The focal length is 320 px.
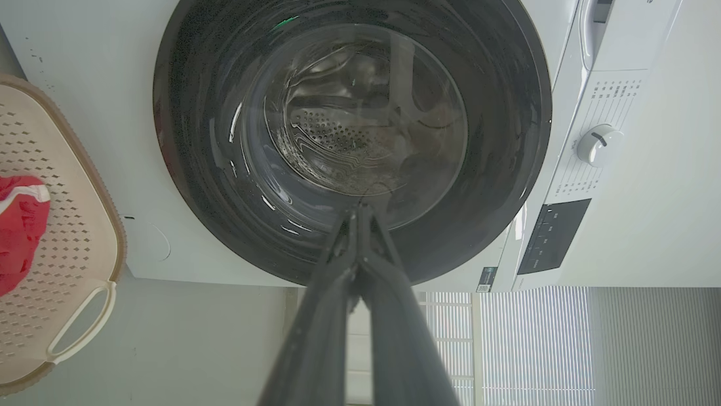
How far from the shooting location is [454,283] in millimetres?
593

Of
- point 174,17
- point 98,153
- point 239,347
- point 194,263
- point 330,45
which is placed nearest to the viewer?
point 174,17

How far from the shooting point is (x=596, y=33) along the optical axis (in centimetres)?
35.8

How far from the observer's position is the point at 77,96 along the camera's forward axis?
43.1 cm

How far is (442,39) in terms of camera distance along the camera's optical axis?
356 mm

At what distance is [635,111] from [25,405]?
98.0 centimetres

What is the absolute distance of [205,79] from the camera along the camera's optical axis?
15.01 inches

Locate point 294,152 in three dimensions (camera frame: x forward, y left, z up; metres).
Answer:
(0.509, 0.104, 0.080)

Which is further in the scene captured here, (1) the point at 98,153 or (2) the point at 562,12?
(1) the point at 98,153

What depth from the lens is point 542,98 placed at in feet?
1.193

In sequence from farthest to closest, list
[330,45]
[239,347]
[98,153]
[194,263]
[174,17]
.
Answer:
[239,347]
[194,263]
[98,153]
[330,45]
[174,17]

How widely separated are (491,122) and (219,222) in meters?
0.403

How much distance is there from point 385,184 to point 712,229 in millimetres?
611

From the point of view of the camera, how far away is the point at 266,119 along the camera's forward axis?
1.516 ft

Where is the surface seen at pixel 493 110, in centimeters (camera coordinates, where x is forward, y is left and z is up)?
(38.4, -16.0, 11.2)

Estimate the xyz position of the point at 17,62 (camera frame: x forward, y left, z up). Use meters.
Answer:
(0.412, 0.467, 0.191)

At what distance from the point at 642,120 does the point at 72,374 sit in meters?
0.992

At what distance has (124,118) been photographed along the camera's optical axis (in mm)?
445

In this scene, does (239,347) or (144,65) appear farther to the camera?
(239,347)

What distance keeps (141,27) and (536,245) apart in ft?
2.147

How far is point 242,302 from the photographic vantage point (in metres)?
1.227

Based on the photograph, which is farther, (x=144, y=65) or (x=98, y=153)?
(x=98, y=153)

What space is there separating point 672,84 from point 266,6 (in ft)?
1.713
